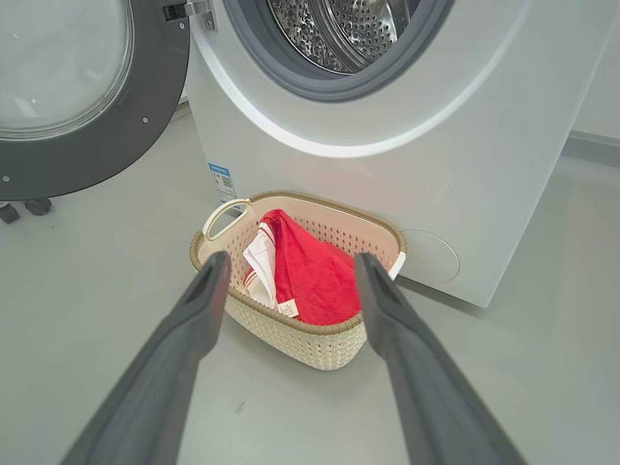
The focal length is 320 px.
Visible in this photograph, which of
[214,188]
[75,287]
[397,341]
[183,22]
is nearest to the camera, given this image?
[397,341]

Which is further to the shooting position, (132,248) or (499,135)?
(132,248)

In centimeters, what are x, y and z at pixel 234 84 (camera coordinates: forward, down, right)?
(52.6, -24.1, -12.5)

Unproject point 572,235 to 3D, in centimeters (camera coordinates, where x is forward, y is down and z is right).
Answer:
(65.0, 0.6, 50.7)

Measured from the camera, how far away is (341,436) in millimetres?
383

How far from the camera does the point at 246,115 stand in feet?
1.72

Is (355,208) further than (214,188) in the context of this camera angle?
No

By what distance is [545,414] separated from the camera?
393 mm

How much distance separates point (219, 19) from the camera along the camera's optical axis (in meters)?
0.47

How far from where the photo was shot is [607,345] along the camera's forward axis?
46.1cm

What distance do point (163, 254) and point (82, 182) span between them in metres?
0.27

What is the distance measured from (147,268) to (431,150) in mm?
569

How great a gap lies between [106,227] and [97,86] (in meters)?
0.48

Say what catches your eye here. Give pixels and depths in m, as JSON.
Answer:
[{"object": "steel drum", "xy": [345, 31], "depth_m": 0.417}, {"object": "blue label", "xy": [223, 182], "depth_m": 0.681}, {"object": "basket", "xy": [280, 327], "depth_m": 0.385}, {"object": "washing machine door", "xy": [60, 174], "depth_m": 0.404}]

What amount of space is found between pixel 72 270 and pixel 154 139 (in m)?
0.39

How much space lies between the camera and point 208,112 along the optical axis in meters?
0.58

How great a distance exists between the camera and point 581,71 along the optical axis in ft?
0.97

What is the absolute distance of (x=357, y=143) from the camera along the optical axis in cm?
46.7
